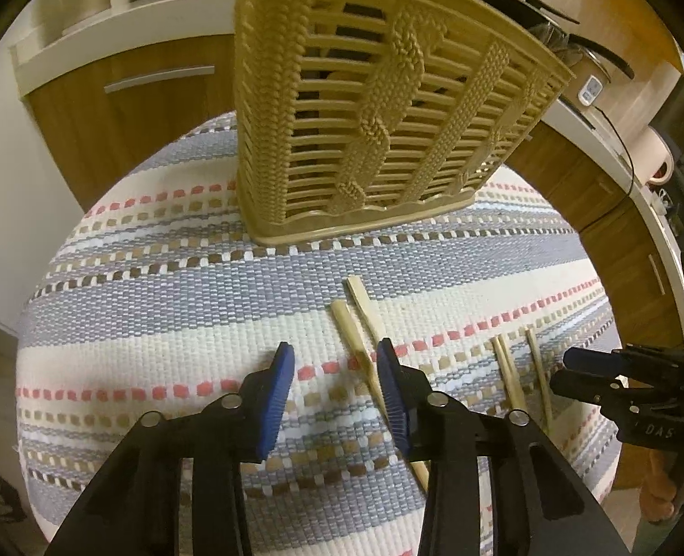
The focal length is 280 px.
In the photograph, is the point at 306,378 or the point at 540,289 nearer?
the point at 306,378

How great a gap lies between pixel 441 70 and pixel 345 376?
145 mm

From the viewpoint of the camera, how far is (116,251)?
130 millimetres

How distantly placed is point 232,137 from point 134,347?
0.554 ft

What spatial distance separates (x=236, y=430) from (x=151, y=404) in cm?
7.8

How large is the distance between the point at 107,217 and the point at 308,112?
15.9cm

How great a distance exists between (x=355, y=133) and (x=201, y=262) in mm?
106

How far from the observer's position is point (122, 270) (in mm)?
127

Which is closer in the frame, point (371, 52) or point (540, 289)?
point (371, 52)

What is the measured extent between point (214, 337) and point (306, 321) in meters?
0.050

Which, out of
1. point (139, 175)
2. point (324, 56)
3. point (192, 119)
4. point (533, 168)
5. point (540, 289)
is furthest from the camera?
point (533, 168)

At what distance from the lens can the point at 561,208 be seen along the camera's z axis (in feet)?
1.853

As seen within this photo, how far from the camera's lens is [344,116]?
91 millimetres

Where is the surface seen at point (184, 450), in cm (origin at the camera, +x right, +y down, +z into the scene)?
(-4.7, 5.1, 6.1)

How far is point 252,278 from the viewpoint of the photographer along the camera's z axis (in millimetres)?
146

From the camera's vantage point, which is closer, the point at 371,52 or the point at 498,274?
the point at 371,52

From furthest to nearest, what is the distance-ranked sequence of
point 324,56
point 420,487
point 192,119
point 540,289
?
point 192,119 > point 540,289 > point 420,487 > point 324,56

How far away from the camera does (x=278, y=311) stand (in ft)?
0.464

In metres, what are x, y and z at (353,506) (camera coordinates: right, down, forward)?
(0.006, 0.116, 0.105)

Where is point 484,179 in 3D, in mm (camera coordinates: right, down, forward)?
(111, -77, 186)

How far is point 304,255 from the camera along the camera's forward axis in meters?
0.158

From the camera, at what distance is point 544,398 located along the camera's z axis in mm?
151

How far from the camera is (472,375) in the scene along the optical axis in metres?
0.150
